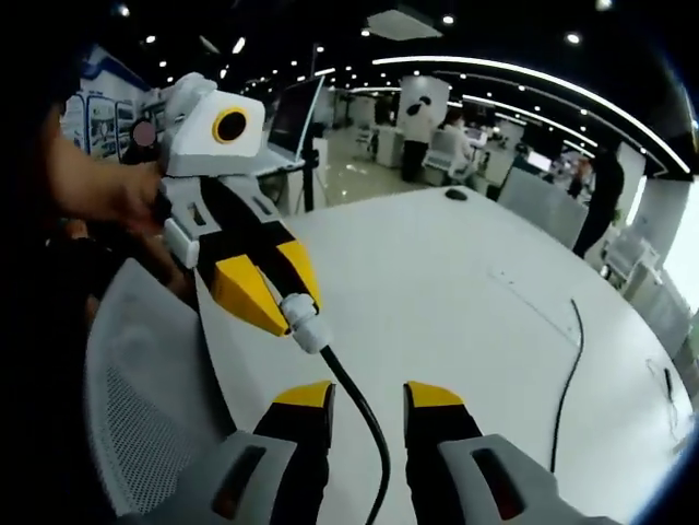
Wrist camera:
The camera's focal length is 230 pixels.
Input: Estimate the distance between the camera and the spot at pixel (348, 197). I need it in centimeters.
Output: ~269.9cm
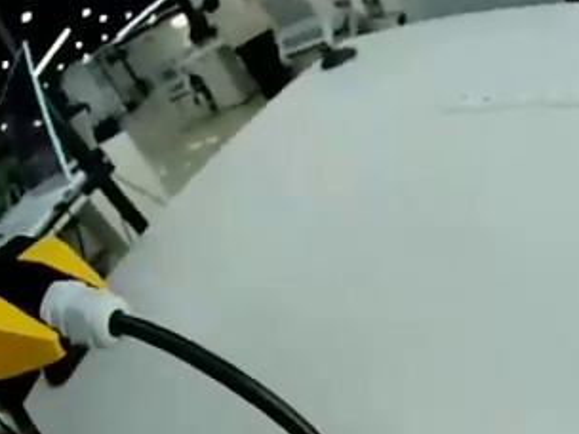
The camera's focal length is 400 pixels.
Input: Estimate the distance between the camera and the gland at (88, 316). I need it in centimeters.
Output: ~11.5cm
